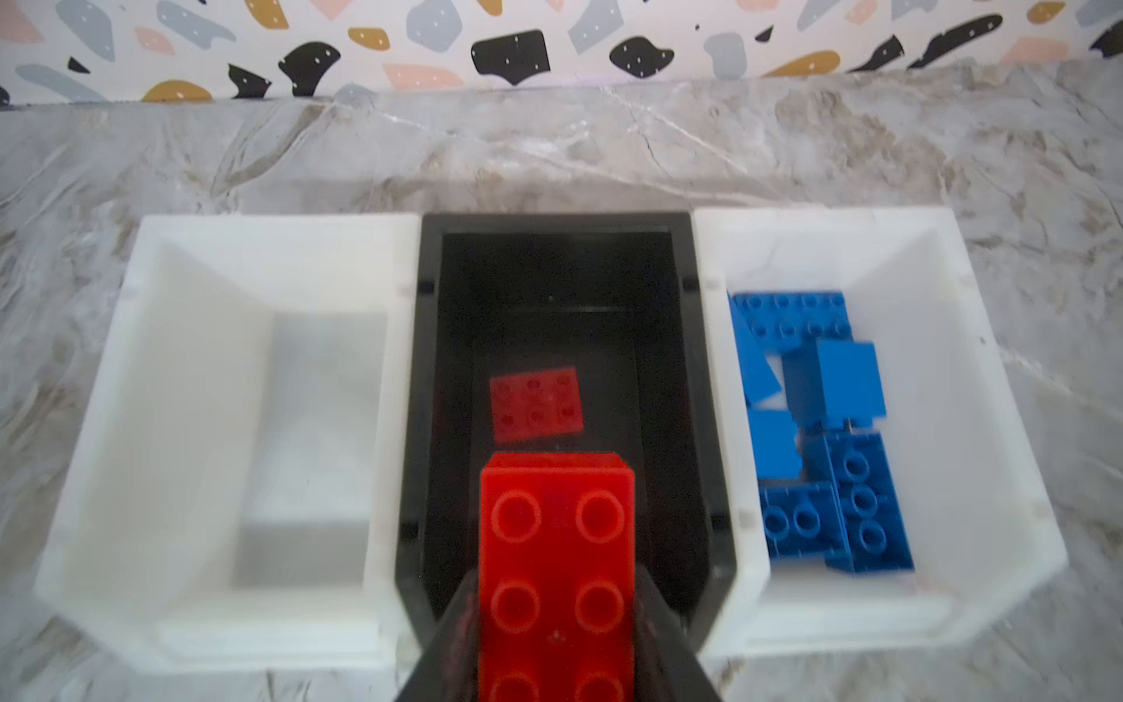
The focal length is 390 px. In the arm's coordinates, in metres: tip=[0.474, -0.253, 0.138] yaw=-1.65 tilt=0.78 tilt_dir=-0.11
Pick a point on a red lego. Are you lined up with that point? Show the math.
Red lego: pixel (555, 501)
Going straight down, the gripper lands at: (550, 597)
Gap right in the image ≈ 0.000 m
Gap up in the image ≈ 0.020 m
Image right, in the arm's axes = (cos(yaw), sin(yaw)) = (cos(-1.65), sin(-1.65)) = (-0.079, -0.997)
Image up, in the arm's axes = (-sin(yaw), cos(yaw)) = (0.997, -0.079)
Move = gap right × image right + gap up × image up = 0.000 × (-0.079, -0.997) + 0.020 × (0.997, -0.079) = (0.020, -0.002) m
New position = tip + move = (0.474, -0.253) + (0.020, -0.002) = (0.494, -0.255) m
Distance to move = √(0.020² + (-0.002)²) = 0.02010 m
Lined up (within 0.02 m)? 0.02010 ≥ 0.02, so no
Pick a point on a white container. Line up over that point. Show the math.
White container: pixel (980, 522)
Going straight down, the gripper lands at: (550, 597)
Gap right in the image ≈ 0.178 m
Gap up in the image ≈ 0.012 m
Image right, in the arm's axes = (cos(yaw), sin(yaw)) = (cos(-1.65), sin(-1.65)) = (-0.079, -0.997)
Image up, in the arm's axes = (-sin(yaw), cos(yaw)) = (0.997, -0.079)
Move = gap right × image right + gap up × image up = 0.178 × (-0.079, -0.997) + 0.012 × (0.997, -0.079) = (-0.002, -0.178) m
New position = tip + move = (0.474, -0.253) + (-0.002, -0.178) = (0.472, -0.431) m
Distance to move = √((-0.002)² + (-0.178)²) = 0.178 m
Lined up already (within 0.02 m)? 0.178 ≥ 0.02, so no
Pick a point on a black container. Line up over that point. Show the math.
Black container: pixel (547, 291)
Going straight down, the gripper lands at: (550, 597)
Gap right in the image ≈ 0.002 m
Gap up in the image ≈ 0.128 m
Image right, in the arm's axes = (cos(yaw), sin(yaw)) = (cos(-1.65), sin(-1.65)) = (-0.079, -0.997)
Image up, in the arm's axes = (-sin(yaw), cos(yaw)) = (0.997, -0.079)
Move = gap right × image right + gap up × image up = 0.002 × (-0.079, -0.997) + 0.128 × (0.997, -0.079) = (0.127, -0.012) m
New position = tip + move = (0.474, -0.253) + (0.127, -0.012) = (0.601, -0.265) m
Distance to move = √(0.127² + (-0.012)²) = 0.128 m
Lined up already (within 0.02 m)? 0.128 ≥ 0.02, so no
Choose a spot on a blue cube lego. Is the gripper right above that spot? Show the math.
Blue cube lego: pixel (832, 378)
Going straight down, the gripper lands at: (550, 597)
Gap right in the image ≈ 0.149 m
Gap up in the image ≈ 0.077 m
Image right, in the arm's axes = (cos(yaw), sin(yaw)) = (cos(-1.65), sin(-1.65)) = (-0.079, -0.997)
Image up, in the arm's axes = (-sin(yaw), cos(yaw)) = (0.997, -0.079)
Move = gap right × image right + gap up × image up = 0.149 × (-0.079, -0.997) + 0.077 × (0.997, -0.079) = (0.065, -0.155) m
New position = tip + move = (0.474, -0.253) + (0.065, -0.155) = (0.539, -0.408) m
Distance to move = √(0.065² + (-0.155)²) = 0.168 m
Lined up (within 0.02 m)? 0.168 ≥ 0.02, so no
